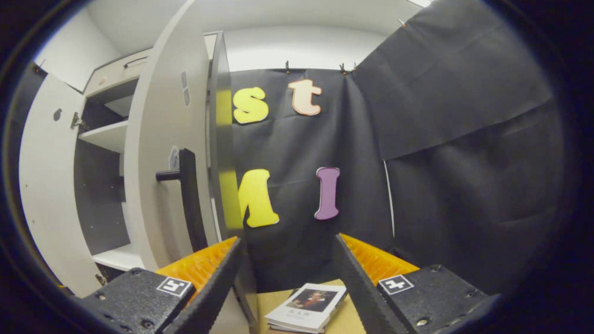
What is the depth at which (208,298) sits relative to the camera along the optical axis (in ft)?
0.215

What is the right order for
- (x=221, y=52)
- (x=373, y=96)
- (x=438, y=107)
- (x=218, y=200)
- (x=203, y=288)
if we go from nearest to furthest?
(x=203, y=288)
(x=218, y=200)
(x=221, y=52)
(x=438, y=107)
(x=373, y=96)

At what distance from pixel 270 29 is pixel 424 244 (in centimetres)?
200.2

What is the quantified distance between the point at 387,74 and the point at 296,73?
1.872 ft

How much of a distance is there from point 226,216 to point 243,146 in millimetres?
585

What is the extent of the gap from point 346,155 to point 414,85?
0.549 meters

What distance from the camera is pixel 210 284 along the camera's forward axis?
2.96 inches

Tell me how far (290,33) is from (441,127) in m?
1.404

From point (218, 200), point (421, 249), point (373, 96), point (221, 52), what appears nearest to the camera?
point (218, 200)

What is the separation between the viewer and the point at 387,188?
908 mm

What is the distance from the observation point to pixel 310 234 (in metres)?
0.876

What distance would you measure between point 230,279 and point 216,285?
0.093 feet

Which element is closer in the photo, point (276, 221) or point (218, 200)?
point (218, 200)

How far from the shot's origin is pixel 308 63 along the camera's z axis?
3.693 feet

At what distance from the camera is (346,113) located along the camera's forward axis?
1.025m

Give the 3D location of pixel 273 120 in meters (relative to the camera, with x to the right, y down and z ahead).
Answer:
(-0.118, -0.276, 0.943)

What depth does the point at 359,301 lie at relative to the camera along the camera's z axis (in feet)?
0.255

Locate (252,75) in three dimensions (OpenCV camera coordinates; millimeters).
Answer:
(-268, -642, 1014)

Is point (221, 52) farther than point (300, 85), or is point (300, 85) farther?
point (300, 85)

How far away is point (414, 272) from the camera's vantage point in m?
0.072

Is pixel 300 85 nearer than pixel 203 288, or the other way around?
pixel 203 288

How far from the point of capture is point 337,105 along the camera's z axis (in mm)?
1026

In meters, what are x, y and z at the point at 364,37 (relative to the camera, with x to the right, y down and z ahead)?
(0.667, -1.381, 1.298)
